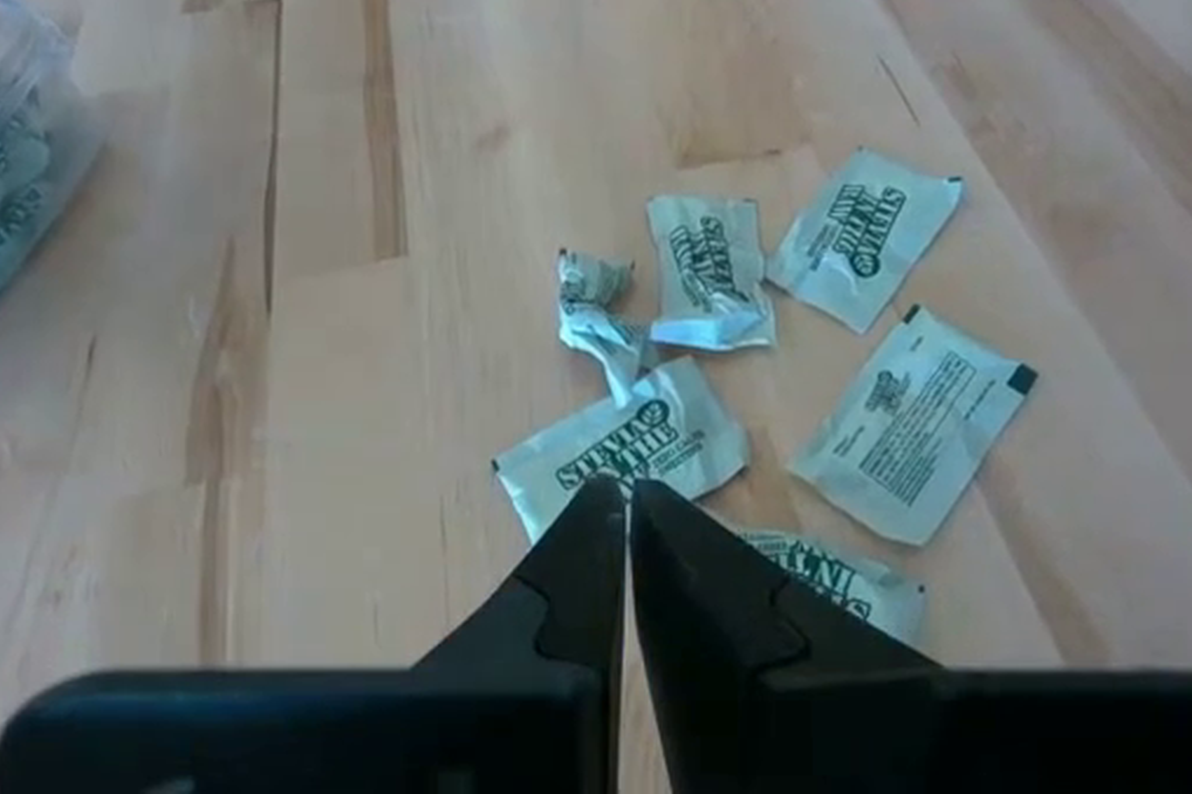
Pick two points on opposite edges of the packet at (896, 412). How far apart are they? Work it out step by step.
True size ≈ 3.4 cm
Opposite edges: (853, 383), (977, 466)
Size in pixels = √((977 − 853)² + (466 − 383)²) = 149 px
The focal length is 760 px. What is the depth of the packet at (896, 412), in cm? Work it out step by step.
Distance from the camera = focal length × true size / size in pixels = 760 × 3.4 / 149 = 17.3 cm
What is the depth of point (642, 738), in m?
0.159
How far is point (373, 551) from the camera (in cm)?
18.6
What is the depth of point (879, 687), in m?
0.041
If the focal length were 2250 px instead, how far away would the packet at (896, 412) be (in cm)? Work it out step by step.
Distance from the camera = focal length × true size / size in pixels = 2250 × 3.4 / 149 = 51.3 cm
